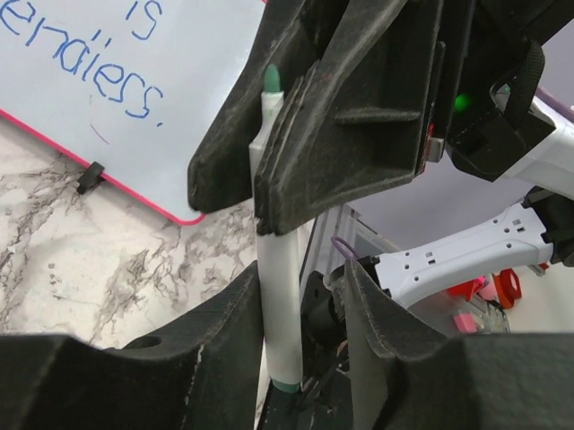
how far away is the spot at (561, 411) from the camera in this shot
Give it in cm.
Roughly 2.8 cm from the viewpoint.
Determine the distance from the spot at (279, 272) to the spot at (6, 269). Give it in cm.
roughly 38.7 cm
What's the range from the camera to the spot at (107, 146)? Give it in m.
Roughly 0.483 m.
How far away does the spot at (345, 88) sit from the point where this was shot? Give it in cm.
Around 11.2 cm.
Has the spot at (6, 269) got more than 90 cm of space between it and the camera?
Nope
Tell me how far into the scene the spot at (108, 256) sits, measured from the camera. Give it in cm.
Depth: 45.7 cm.
